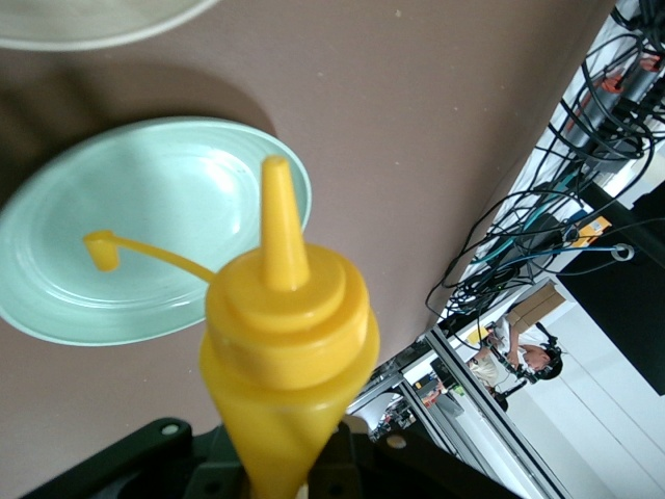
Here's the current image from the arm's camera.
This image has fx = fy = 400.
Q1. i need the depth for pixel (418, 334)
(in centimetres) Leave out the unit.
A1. 111.1

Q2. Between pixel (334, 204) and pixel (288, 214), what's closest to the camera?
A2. pixel (288, 214)

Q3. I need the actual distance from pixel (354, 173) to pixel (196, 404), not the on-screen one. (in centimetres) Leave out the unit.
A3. 40.5

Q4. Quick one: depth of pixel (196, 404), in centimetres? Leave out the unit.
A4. 55.7

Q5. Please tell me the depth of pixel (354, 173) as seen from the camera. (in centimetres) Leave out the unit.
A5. 35.9

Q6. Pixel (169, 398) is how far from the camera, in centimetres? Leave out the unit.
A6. 48.8

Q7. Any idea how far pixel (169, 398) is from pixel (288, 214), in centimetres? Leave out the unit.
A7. 48.4

